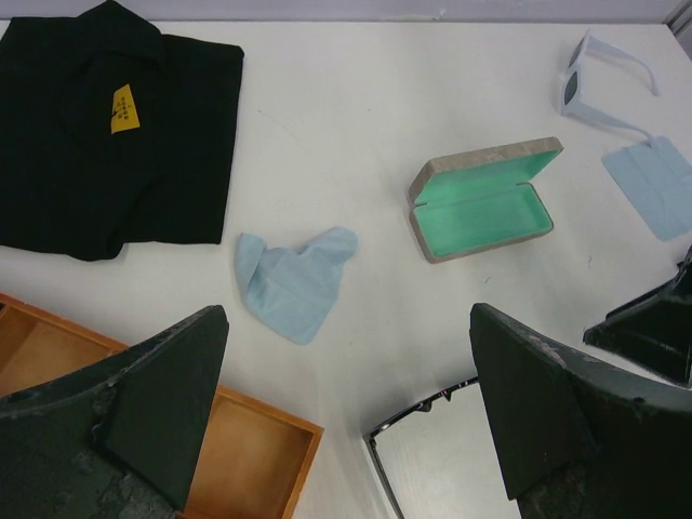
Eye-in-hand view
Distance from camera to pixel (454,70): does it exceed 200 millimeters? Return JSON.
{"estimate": true}

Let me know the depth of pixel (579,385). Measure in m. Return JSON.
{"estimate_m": 0.078}

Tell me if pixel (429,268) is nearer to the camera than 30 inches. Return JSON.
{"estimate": true}

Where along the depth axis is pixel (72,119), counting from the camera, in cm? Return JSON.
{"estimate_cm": 40.7}

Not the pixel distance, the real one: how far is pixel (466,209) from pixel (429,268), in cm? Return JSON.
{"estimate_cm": 8.8}

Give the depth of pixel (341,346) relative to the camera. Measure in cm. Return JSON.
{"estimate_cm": 39.5}

